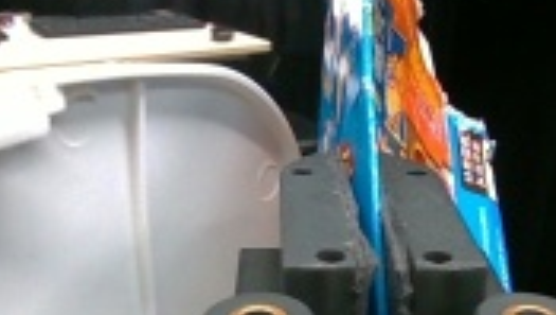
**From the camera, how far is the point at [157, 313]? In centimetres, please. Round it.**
13 centimetres

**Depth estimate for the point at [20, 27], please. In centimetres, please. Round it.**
178 centimetres

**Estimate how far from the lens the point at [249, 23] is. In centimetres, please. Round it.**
234 centimetres

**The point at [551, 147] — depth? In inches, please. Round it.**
54 inches

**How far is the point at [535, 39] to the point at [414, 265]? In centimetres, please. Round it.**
141 centimetres

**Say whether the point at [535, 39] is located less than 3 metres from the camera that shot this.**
yes

